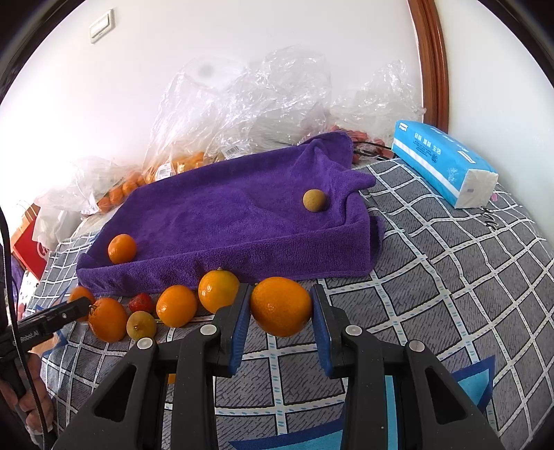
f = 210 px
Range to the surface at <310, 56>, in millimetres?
202 millimetres

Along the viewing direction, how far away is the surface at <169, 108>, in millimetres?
325 millimetres

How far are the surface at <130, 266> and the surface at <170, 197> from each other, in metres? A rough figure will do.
0.19 metres

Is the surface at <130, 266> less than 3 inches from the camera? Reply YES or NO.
NO

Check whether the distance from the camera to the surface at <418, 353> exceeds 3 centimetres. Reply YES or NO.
YES

